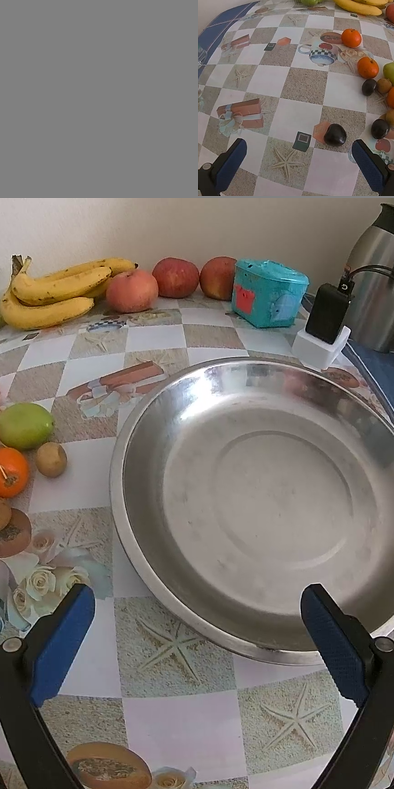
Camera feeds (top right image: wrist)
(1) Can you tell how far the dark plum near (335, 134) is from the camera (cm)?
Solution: 14
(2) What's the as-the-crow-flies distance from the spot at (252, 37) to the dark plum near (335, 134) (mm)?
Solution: 290
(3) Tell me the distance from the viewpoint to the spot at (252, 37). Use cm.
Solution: 28
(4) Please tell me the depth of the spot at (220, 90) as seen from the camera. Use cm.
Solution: 23
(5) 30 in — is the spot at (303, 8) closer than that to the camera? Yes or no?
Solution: yes
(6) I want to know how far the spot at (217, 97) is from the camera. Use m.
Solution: 0.22
